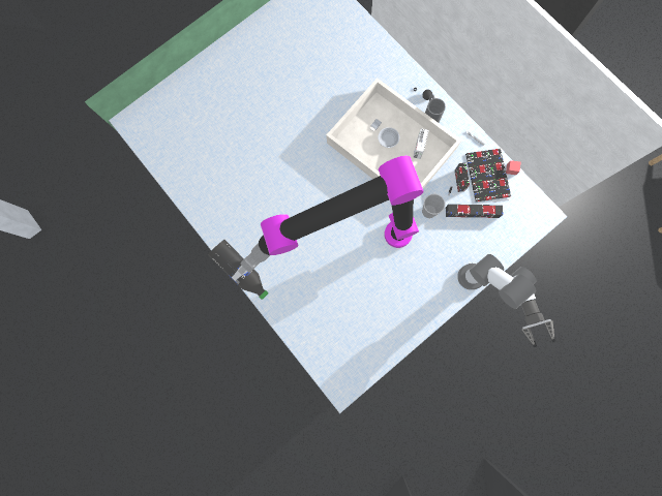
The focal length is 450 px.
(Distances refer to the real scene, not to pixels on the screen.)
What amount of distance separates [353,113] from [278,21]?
534 mm

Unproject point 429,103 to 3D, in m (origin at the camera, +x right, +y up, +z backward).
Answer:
(0.369, 0.539, -1.682)

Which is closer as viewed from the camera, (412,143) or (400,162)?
(400,162)

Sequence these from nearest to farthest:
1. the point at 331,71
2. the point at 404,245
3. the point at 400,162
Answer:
the point at 400,162
the point at 404,245
the point at 331,71

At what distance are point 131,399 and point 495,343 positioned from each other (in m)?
1.916

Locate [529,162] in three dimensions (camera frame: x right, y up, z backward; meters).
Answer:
(0.995, 0.429, -2.263)

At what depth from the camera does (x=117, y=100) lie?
174.8 cm

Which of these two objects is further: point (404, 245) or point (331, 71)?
point (331, 71)

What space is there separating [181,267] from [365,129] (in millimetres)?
1319

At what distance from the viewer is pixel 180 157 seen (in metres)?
1.760

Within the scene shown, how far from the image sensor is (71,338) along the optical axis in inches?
95.10

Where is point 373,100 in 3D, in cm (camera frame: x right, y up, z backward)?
(16.9, 58.1, -177.4)

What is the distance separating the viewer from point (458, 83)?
2298 mm

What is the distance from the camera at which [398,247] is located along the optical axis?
165.2 cm

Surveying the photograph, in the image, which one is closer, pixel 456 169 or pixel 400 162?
pixel 400 162

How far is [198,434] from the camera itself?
230.4cm

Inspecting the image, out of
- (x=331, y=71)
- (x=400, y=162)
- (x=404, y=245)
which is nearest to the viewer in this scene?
(x=400, y=162)

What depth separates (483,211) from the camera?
5.364 ft

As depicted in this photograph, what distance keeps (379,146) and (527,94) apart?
0.738 meters

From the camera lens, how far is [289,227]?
111.7cm

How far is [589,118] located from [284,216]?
1.330 metres

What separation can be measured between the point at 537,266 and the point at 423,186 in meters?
1.121

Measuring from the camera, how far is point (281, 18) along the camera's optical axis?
6.097ft
